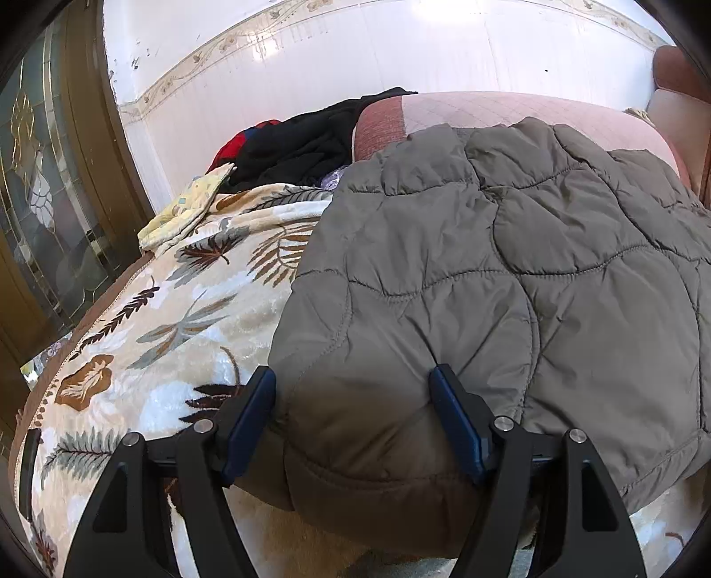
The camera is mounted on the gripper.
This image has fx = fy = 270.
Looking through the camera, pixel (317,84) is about 22.3 in away.
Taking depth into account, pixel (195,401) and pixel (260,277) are 7.5 in apart.
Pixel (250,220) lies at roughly 16.5 in from the camera.
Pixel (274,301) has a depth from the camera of 10.2 in.
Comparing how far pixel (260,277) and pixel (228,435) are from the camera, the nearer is pixel (228,435).
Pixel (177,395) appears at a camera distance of 6.4 in.
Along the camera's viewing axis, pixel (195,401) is 6.5 in out.
